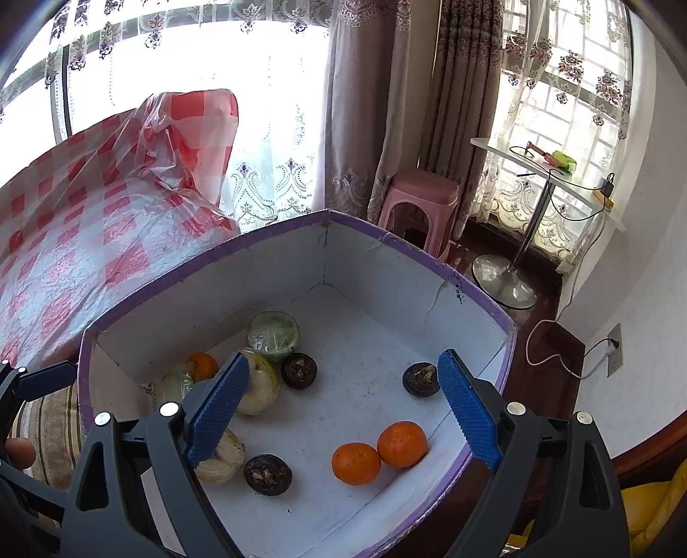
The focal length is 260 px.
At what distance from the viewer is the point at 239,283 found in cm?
27.3

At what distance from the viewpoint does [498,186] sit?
137.0 cm

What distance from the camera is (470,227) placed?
1.558m

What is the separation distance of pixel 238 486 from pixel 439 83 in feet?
5.194

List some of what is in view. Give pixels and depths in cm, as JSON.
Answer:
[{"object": "box", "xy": [386, 257], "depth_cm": 28.1}, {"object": "pink stool", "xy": [421, 201], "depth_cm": 98.9}]

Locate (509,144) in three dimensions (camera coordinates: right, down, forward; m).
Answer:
(0.895, -0.769, 1.089)

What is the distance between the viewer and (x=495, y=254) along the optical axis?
1.486m

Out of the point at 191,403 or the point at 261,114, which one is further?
the point at 261,114

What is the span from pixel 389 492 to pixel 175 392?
0.210m

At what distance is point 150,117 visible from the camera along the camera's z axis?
0.303 meters

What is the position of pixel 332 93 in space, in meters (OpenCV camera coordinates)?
(-0.050, -0.721, 0.806)

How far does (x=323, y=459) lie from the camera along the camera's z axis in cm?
20.4

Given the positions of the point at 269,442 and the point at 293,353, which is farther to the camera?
the point at 293,353

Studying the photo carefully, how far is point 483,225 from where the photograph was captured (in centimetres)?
150.2

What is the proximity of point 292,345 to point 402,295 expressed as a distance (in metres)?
0.130

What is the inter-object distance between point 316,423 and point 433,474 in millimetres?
133

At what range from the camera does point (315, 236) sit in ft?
1.009

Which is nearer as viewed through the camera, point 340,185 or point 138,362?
point 138,362
